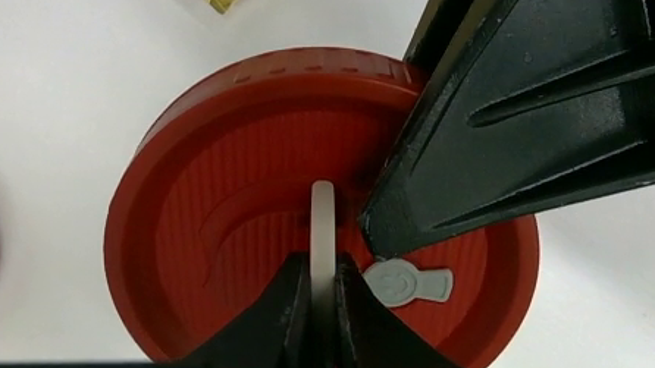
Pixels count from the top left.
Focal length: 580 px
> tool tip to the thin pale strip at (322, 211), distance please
21 millimeters.
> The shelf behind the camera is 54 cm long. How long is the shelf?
54 cm
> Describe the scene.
A round red dish or lid with a ridged inside sits on a white surface. A small grey piece with a round end and a tab lies in it, and a large black object reaches in from the right. A narrow pale strip and dark gripper parts are in front, at the bottom centre.
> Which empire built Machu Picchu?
The Inca Empire built Machu Picchu.
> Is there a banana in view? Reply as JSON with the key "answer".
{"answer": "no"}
